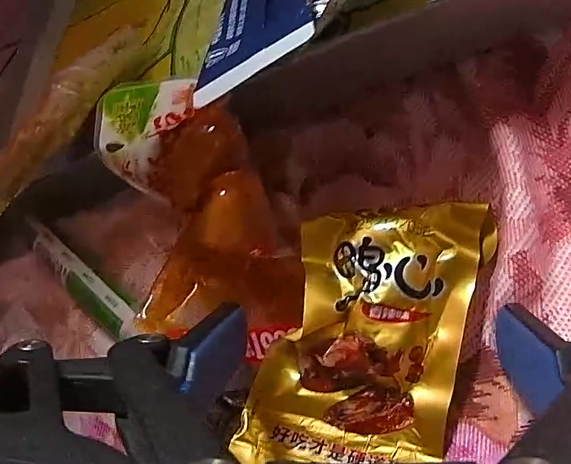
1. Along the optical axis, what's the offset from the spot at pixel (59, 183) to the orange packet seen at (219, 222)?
-6.4 cm
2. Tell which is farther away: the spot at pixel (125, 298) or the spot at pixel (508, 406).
the spot at pixel (125, 298)
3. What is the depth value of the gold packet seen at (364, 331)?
15.9 cm
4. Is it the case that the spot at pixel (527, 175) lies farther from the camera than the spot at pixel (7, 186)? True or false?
false
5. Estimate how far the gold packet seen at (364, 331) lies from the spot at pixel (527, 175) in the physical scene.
7.1 cm
